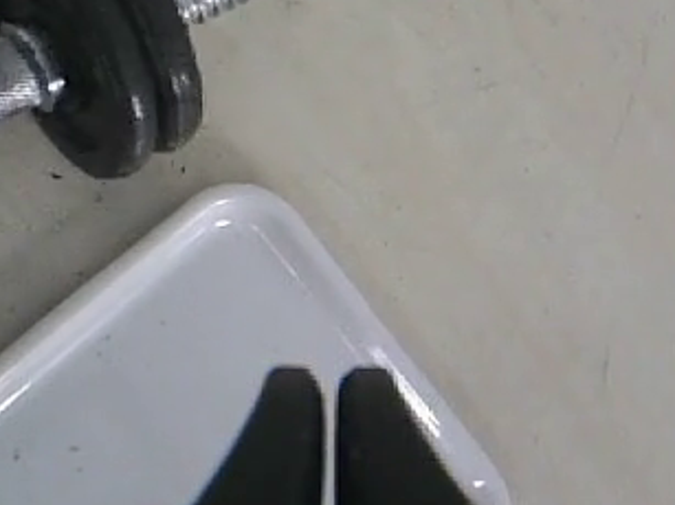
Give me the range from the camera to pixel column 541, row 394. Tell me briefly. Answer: The camera is 47.7 cm from pixel column 541, row 394.
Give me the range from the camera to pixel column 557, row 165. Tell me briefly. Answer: The camera is 49.1 cm from pixel column 557, row 165.
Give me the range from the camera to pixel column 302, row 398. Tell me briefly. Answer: The camera is 10.8 cm from pixel column 302, row 398.
